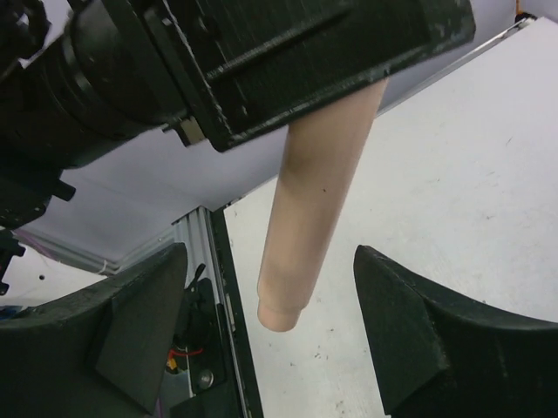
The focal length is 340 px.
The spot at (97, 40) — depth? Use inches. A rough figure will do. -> About 5 inches.
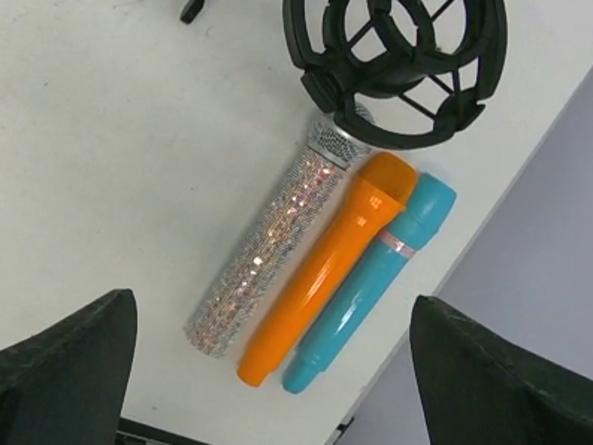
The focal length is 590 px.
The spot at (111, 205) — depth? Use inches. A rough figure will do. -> About 17 inches.
